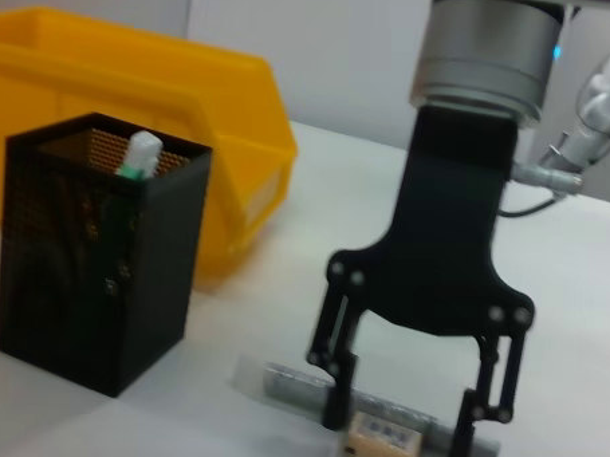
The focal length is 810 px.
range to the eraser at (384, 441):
37.0 centimetres
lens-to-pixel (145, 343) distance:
39.1 centimetres
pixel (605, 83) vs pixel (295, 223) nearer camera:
Pixel (295, 223)
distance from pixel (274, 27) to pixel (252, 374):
58.1 centimetres
